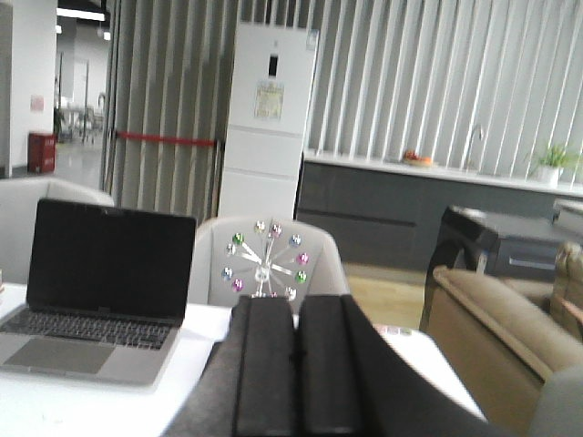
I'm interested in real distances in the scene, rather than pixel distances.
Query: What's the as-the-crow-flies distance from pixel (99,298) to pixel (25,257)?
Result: Around 0.51 m.
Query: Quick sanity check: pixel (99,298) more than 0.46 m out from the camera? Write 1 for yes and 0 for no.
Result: 1
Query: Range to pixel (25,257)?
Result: 1.23 m, roughly.
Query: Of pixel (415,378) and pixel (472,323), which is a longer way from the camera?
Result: Pixel (472,323) is farther.
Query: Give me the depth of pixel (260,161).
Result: Approximately 3.43 m.
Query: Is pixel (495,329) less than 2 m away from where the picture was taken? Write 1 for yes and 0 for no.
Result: 1
